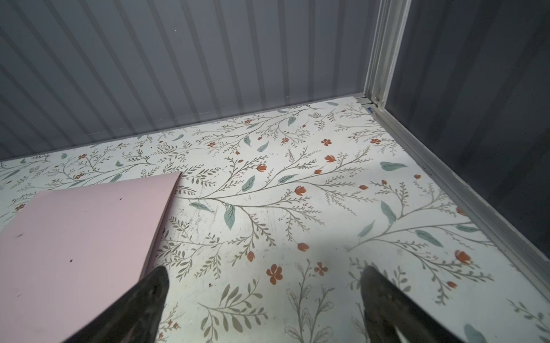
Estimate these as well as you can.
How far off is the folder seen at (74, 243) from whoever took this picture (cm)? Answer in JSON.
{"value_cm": 26.0}
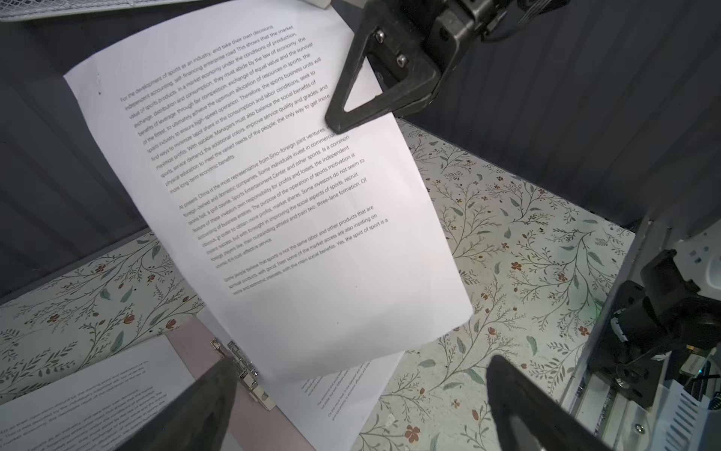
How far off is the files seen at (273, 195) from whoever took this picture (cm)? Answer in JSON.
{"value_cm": 18.6}
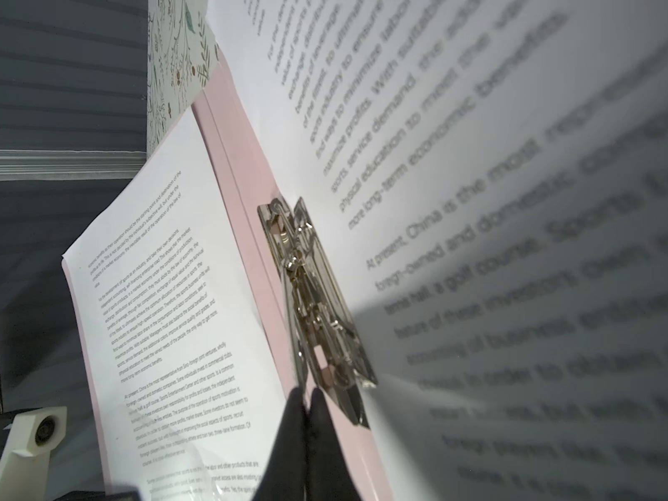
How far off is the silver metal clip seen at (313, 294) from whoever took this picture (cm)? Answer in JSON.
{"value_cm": 11.4}
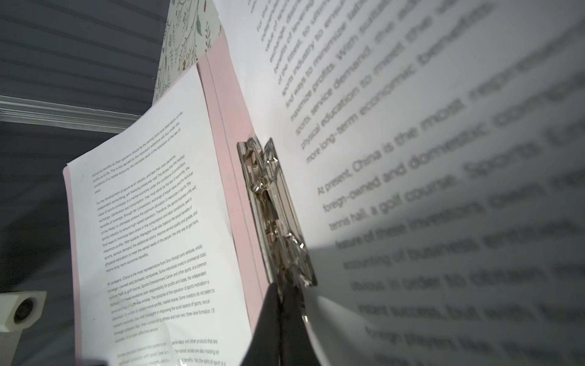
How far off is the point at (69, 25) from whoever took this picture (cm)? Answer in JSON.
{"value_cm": 40.0}
